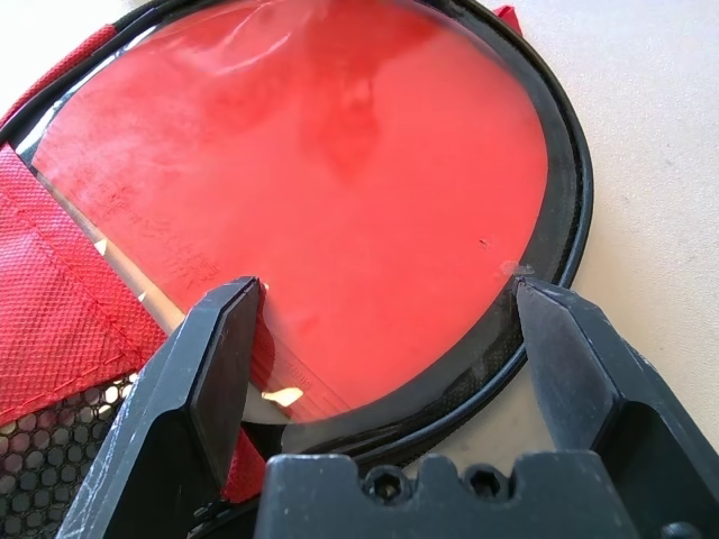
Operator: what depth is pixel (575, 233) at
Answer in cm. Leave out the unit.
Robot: 13
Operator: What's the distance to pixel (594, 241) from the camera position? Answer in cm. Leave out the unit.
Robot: 14
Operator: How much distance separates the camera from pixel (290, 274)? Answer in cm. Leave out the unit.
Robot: 12
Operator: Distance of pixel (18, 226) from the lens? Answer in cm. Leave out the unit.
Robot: 12
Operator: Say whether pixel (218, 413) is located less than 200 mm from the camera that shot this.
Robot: Yes
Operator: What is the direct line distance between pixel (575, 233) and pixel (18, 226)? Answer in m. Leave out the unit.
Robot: 0.16
